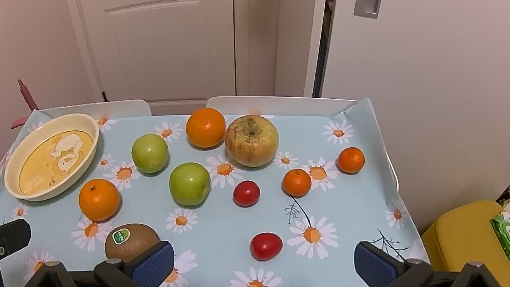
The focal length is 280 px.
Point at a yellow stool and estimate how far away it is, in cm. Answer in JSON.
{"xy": [461, 237], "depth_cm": 68.4}
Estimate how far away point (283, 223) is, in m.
0.346
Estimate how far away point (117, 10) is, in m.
1.039
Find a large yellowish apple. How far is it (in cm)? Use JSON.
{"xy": [250, 137], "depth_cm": 36.8}
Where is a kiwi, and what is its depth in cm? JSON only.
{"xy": [126, 242], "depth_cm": 27.8}
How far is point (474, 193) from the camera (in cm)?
82.6
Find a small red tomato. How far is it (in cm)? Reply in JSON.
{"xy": [246, 194], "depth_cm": 34.7}
